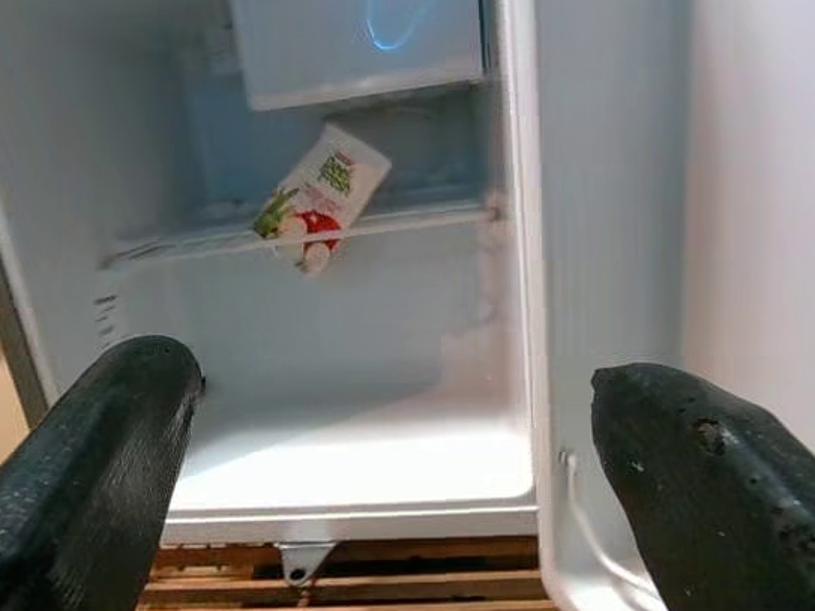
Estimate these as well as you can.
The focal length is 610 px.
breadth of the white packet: 7.3 centimetres.
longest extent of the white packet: 11.2 centimetres.
